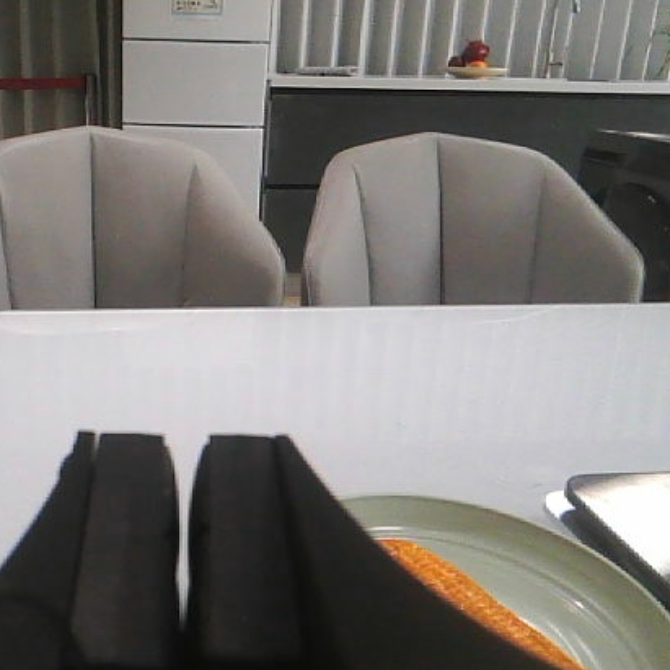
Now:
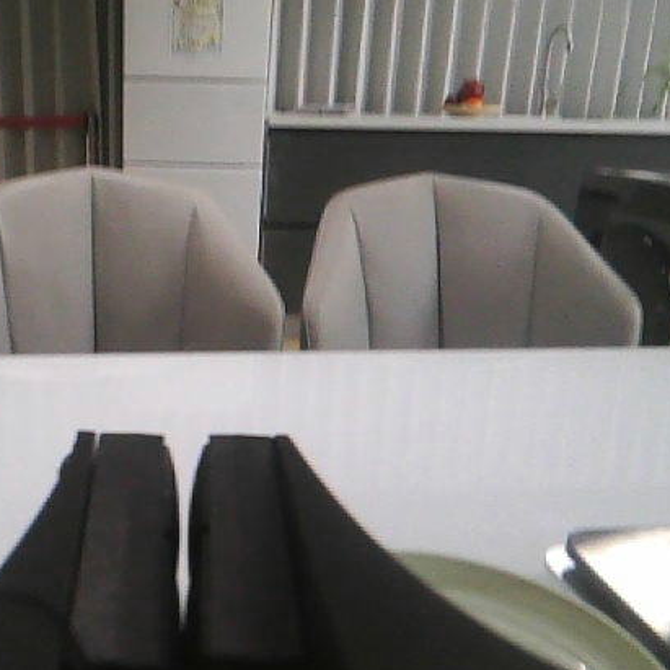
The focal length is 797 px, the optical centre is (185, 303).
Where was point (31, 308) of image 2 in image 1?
[31, 267]
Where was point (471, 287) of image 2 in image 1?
[473, 246]
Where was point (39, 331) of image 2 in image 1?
[39, 288]
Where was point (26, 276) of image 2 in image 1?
[26, 234]
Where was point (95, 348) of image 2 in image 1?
[95, 304]
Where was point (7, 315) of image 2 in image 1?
[7, 273]
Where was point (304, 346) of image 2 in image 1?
[304, 303]
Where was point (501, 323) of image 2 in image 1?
[502, 281]
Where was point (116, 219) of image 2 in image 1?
[116, 176]
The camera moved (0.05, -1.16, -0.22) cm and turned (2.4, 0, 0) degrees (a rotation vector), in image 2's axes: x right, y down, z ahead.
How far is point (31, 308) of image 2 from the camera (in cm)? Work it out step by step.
In image 1: (31, 267)
Lens distortion: small
Without the rotation = (31, 267) rotated by (-2.4, 0, 0) degrees = (31, 300)
Parallax in y = 300 − 308 = -8 px, too small to triangulate
Depth by eye ≈ 110.2 cm
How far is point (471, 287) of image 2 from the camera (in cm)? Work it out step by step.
In image 1: (473, 246)
Lens distortion: small
Without the rotation = (473, 246) rotated by (-2.4, 0, 0) degrees = (472, 279)
Parallax in y = 279 − 287 = -8 px, too small to triangulate
Depth by eye ≈ 120.5 cm
